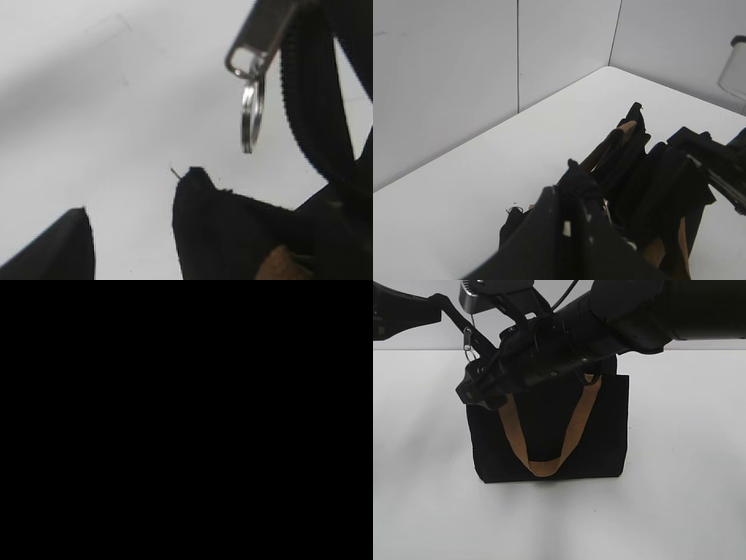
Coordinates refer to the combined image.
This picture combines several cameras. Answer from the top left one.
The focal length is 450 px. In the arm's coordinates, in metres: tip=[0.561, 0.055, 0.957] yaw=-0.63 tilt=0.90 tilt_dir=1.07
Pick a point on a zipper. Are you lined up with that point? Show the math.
Zipper: at (273, 12)
Spot straight below the gripper: (216, 262)
Offset right in the image ~ 0.021 m
Offset up in the image ~ 0.032 m
Image right, in the arm's axes = (cos(yaw), sin(yaw)) = (cos(-0.63), sin(-0.63)) = (0.808, -0.589)
Image up, in the arm's axes = (-sin(yaw), cos(yaw)) = (0.589, 0.808)
Move = offset right * image right + offset up * image up = 0.021 * (0.808, -0.589) + 0.032 * (0.589, 0.808) = (0.036, 0.013) m
Goal = tip + move = (0.561, 0.055) + (0.036, 0.013) = (0.597, 0.068) m
Distance to move = sqrt(0.036**2 + 0.013**2) = 0.038 m
Lined up (within 0.02 m)? 0.038 >= 0.02, so no
